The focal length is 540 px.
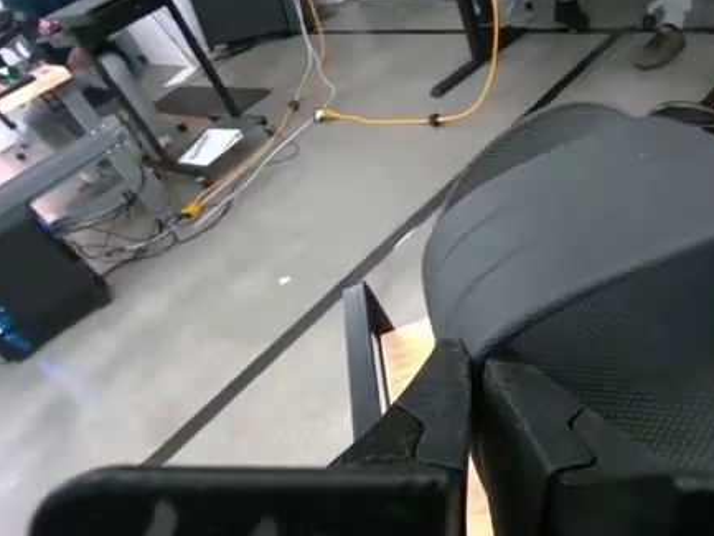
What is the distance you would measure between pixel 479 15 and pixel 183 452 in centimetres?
252.0

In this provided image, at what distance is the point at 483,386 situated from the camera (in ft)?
0.254

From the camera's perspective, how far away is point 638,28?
247.4 cm

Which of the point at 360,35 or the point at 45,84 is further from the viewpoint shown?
the point at 360,35

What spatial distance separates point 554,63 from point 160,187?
7.053 ft

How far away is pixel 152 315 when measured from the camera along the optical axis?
2352 millimetres

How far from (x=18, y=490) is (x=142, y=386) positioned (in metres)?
0.474

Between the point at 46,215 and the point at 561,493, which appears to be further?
the point at 46,215

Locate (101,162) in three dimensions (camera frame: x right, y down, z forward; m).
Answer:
(-1.283, -0.536, 2.875)

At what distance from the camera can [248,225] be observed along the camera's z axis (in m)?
2.596

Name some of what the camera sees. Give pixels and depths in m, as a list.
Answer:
- strap (635, 183): 0.113 m
- footbed (667, 380): 0.122 m

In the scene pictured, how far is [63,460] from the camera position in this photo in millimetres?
1898

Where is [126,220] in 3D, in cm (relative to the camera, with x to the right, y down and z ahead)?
(-121.5, -25.4, 300.5)

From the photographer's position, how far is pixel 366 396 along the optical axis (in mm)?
195

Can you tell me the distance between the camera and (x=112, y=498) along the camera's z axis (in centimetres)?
3.7

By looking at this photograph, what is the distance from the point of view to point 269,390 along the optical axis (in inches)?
68.85

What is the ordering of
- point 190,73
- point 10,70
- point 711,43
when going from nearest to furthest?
point 711,43 → point 10,70 → point 190,73

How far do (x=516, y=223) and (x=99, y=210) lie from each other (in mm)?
3104
